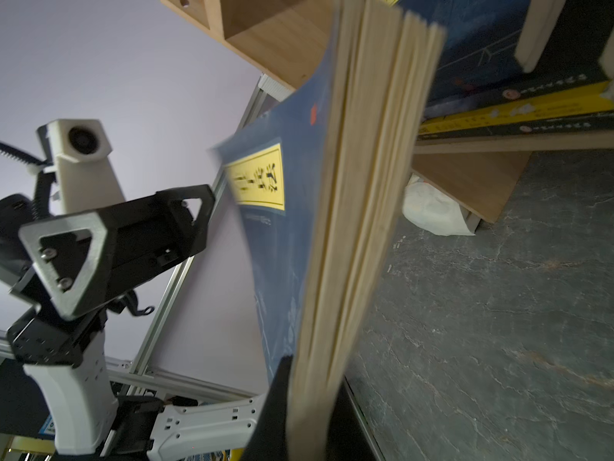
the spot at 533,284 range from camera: 12.3 inches
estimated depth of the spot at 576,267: 11.2 inches
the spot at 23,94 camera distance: 19.8 inches
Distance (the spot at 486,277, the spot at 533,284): 2.2 inches
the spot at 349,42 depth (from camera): 2.1 inches
